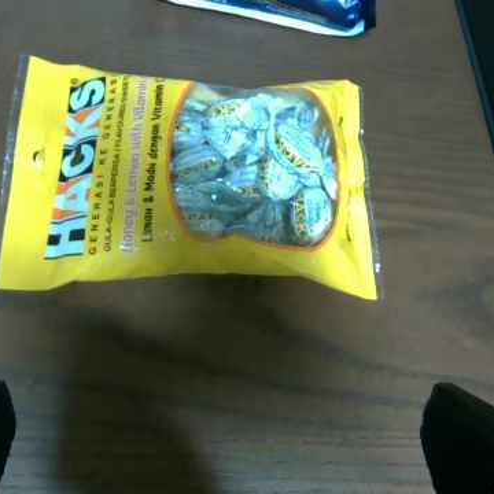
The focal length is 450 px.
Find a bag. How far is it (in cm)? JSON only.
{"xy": [176, 177], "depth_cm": 18.6}
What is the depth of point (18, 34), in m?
0.247
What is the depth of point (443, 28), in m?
0.279
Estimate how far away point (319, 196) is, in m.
0.196
